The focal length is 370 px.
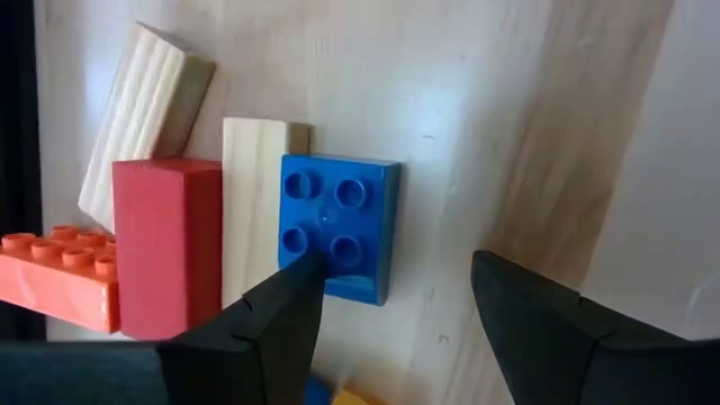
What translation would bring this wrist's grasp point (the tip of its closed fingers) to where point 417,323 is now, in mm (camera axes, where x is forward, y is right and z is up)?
(10, 8, -20)

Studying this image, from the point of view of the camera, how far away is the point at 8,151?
0.508 feet

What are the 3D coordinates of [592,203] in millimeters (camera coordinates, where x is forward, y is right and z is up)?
(99, 63, 1)

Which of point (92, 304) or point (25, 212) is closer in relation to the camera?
point (92, 304)

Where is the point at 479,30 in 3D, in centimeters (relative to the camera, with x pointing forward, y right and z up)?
(9.9, 3.2, 4.8)

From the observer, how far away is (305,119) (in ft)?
0.38

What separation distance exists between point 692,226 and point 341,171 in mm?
93

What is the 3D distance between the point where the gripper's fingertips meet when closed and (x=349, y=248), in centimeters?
1.7

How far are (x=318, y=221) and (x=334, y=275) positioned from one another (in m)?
0.02

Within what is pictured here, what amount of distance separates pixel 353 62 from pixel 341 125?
0.062 feet

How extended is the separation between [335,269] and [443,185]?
40mm

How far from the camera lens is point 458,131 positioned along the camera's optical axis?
4.14 inches

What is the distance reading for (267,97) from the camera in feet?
0.39

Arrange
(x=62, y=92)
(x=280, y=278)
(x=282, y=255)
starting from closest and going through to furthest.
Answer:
1. (x=280, y=278)
2. (x=282, y=255)
3. (x=62, y=92)

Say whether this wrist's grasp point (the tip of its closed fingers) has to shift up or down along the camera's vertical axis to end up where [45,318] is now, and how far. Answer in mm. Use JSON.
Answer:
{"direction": "down", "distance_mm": 35}

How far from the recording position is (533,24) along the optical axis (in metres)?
0.10

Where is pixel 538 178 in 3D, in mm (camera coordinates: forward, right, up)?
(102, 49, 8)

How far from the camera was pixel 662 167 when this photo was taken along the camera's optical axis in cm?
9.3

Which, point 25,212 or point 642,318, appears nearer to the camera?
point 642,318

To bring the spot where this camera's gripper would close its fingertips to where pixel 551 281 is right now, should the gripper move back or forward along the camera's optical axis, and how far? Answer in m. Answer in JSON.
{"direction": "back", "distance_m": 0.027}

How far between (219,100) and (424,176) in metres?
0.07

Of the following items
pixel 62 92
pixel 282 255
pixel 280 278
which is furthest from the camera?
pixel 62 92

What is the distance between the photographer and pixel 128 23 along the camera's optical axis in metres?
0.13

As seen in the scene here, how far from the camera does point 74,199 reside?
0.15 m

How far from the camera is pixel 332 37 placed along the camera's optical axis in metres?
0.11

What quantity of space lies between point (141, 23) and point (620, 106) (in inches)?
5.99
